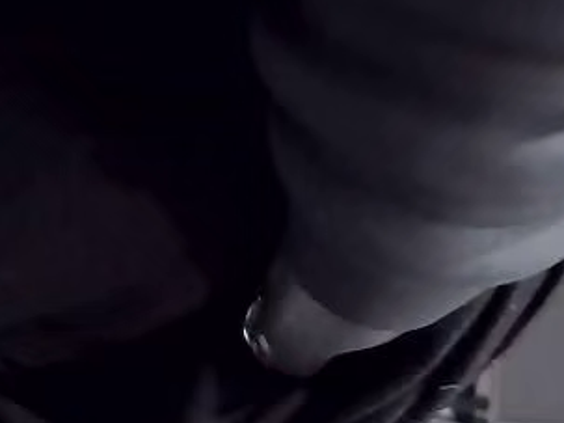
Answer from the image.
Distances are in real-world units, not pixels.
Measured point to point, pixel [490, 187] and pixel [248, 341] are 5.0 cm apart.
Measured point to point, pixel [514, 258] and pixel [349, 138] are 3.2 cm apart.
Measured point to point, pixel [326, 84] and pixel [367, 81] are 0.5 cm apart.
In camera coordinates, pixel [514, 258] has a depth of 8.5 cm.
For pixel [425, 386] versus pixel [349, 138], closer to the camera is pixel [349, 138].
